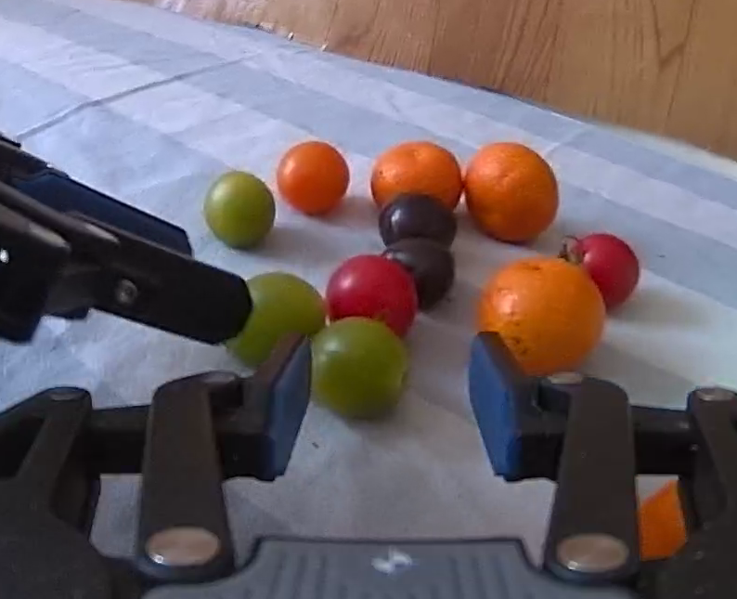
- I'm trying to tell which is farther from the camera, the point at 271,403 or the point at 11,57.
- The point at 11,57
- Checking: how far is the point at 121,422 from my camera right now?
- About 91 millimetres
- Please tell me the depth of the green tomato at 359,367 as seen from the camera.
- About 184 millimetres
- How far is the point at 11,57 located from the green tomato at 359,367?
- About 386 millimetres
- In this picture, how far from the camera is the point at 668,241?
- About 301 millimetres
